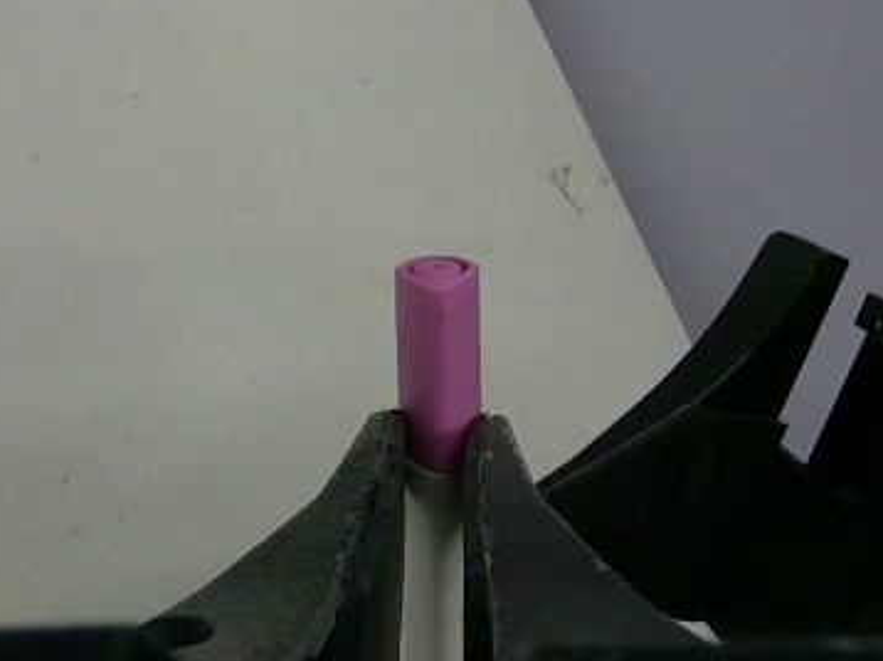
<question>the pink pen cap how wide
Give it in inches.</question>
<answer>0.5</answer>
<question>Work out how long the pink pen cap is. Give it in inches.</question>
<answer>1.2</answer>
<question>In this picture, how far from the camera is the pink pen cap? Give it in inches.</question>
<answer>5.1</answer>
